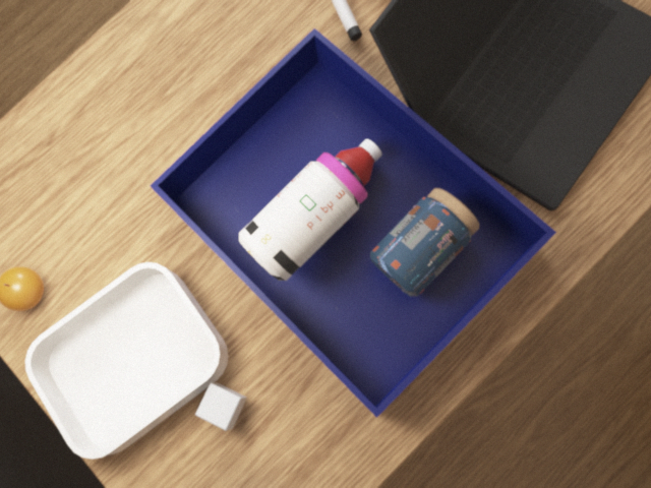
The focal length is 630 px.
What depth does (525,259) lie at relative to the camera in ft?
2.458

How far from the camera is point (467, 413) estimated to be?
5.256ft

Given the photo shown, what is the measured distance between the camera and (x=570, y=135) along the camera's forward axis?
84.5 centimetres

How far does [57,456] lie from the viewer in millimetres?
1107

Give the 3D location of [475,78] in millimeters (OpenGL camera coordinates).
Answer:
(202, 224, -869)

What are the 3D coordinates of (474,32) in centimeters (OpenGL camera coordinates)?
(19.6, 28.1, -85.0)

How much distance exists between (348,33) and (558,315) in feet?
3.442

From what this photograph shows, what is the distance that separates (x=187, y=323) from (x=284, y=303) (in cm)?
13.2

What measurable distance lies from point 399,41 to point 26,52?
158.1cm

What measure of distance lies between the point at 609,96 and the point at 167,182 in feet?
1.939

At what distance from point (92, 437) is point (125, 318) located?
15.8 cm

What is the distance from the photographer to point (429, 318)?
2.662 feet

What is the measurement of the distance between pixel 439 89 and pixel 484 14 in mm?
115

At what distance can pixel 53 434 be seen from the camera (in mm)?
1161

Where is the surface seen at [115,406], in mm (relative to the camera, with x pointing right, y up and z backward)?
(-274, -212, -809)

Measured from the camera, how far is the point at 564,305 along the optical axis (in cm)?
164.8

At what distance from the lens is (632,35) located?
2.857 feet

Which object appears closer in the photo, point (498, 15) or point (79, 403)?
point (79, 403)

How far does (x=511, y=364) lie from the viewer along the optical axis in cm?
162.3
